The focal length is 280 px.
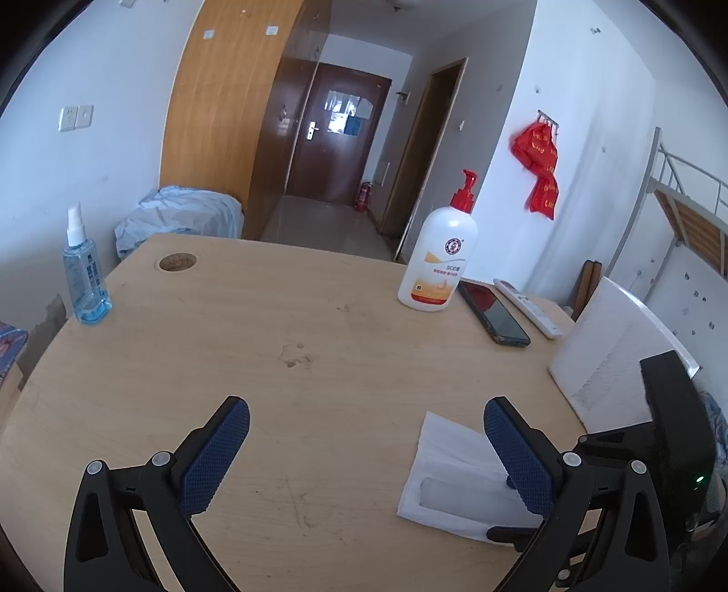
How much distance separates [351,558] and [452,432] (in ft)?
0.458

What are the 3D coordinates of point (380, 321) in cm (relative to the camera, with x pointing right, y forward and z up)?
(1.8, 34.0, -0.6)

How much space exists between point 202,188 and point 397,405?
159.0cm

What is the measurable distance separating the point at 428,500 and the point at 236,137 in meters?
1.608

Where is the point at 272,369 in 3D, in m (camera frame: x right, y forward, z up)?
(-0.082, 0.235, -0.046)

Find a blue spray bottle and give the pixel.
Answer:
[84,273]

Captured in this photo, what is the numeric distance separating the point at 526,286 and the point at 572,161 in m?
1.045

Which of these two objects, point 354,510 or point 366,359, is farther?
point 366,359

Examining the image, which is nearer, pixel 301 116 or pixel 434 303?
pixel 434 303

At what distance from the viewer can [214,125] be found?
105.4cm

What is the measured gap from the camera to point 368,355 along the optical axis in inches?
11.18

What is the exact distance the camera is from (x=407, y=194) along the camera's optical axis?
8.989 feet

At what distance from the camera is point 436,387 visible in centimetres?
27.0

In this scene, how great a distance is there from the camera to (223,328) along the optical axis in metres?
0.255

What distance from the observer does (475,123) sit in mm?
1441

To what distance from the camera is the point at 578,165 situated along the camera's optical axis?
4.363 feet

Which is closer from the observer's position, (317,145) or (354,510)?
(354,510)

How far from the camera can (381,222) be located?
3.083m
